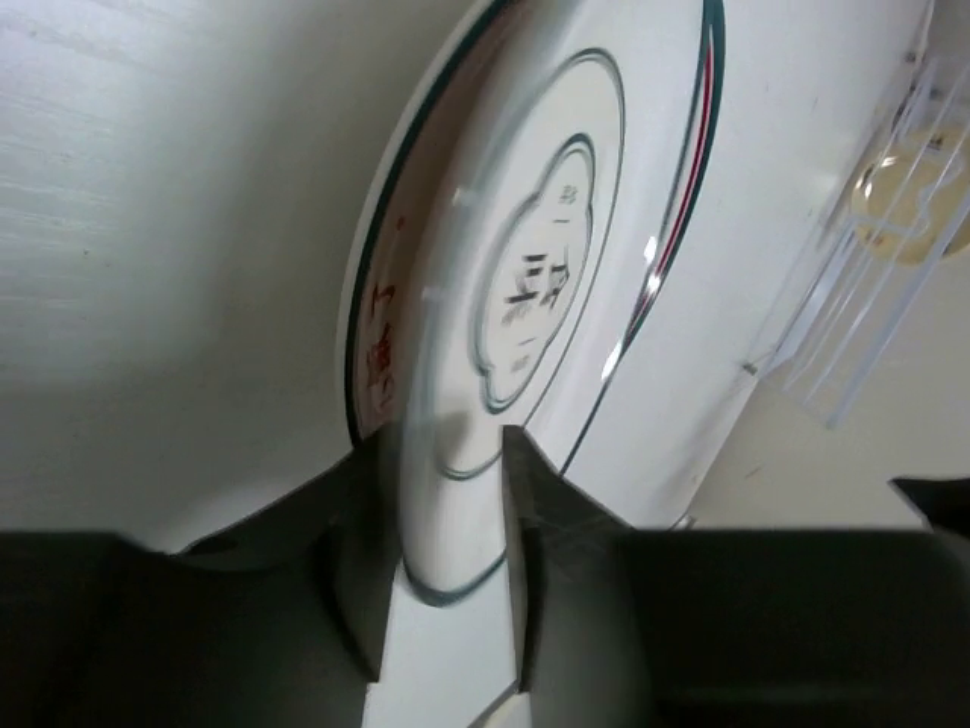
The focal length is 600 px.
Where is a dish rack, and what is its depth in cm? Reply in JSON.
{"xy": [813, 357], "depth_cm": 90.2}
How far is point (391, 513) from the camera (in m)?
0.129
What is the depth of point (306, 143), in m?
0.112
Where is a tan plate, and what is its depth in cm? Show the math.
Location: (920, 213)
Edges: (872, 163), (952, 214)
Span in the image = √((952 - 872)² + (214 - 163)²) = 95 px
Actual span ≈ 9.8 cm
Distance = focal length × actual span / span in the image = 600 × 9.8 / 95 = 61.9 cm
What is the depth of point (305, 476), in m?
0.159
